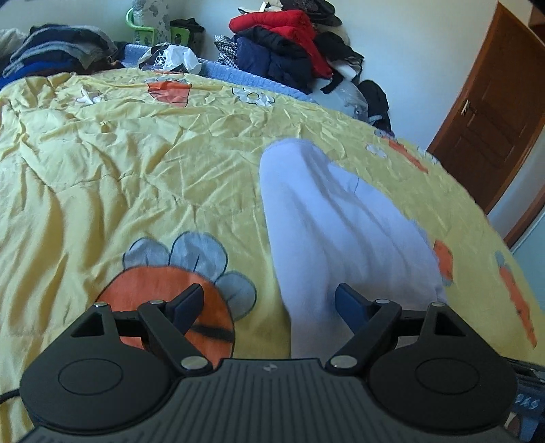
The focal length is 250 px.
Of the crumpled yellow cartoon-print quilt seen at (136, 153) and pixel (93, 268), the lower depth value goes to pixel (93, 268).
The camera sees pixel (228, 71) at a depth of 62 cm.
The depth of pixel (411, 92) is 154 cm.
Of pixel (240, 248) and pixel (316, 54), the one with the larger depth is pixel (316, 54).
Pixel (132, 168) has a depth from the camera of 22 cm.
